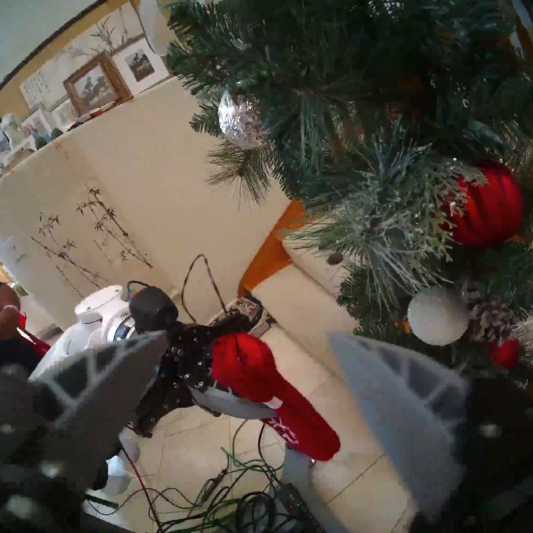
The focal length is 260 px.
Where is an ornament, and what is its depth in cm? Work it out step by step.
Pixel: (241, 126)
Endpoints: (226, 91), (252, 148)
Apparent size = √((252 − 226)² + (148 − 91)²) = 63 px
Real size ≈ 6.6 cm
Depth = focal length × real size / apparent size = 260 × 6.6 / 63 = 27.2 cm
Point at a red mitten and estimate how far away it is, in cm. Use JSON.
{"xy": [243, 365], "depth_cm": 14.8}
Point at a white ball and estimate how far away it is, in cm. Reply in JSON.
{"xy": [436, 313], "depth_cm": 25.9}
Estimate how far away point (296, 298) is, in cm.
157.0
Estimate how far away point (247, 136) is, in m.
0.281
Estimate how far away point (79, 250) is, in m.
1.373
